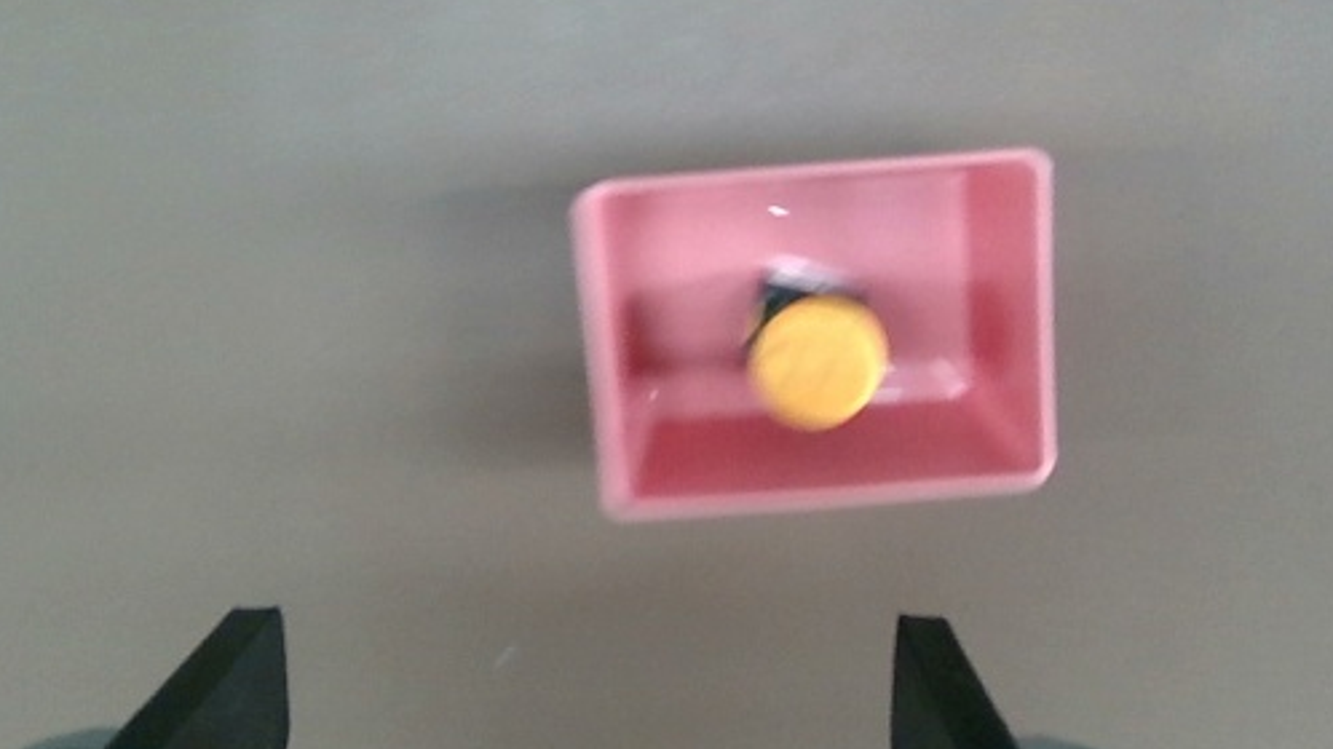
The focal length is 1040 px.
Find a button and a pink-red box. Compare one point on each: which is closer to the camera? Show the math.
Button: at (820, 359), depth: about 31.5 cm
Pink-red box: at (689, 338), depth: about 39.6 cm
Comparison: 31.5 < 39.6
Answer: button
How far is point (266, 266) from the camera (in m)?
0.396
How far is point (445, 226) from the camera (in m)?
0.392
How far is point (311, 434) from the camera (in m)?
0.407
